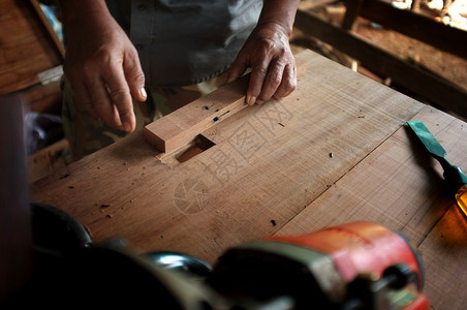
If I drew a straight line from the chisel blade at (428, 140) to the small wooden block at (196, 117), how long would it be? Answer in centimeters.

39.7

Depth estimate for the small wooden block, please. Answer in centimeters.

100.9

Find the distance between the chisel blade and the camera. Answer in centimeters.

100.7

Is the surface at (191, 218) less than 180 cm from the camera?

Yep

Would you say the surface at (24, 210) is behind the surface at (133, 69), depth-wise, from the camera's view?

Nope

How far off is the surface at (80, 204) from whoever took this picture? Answer in centimeters.

87.8

How far is it from the surface at (80, 204) over to the surface at (191, 218)? Answer in centimeters.

16.8

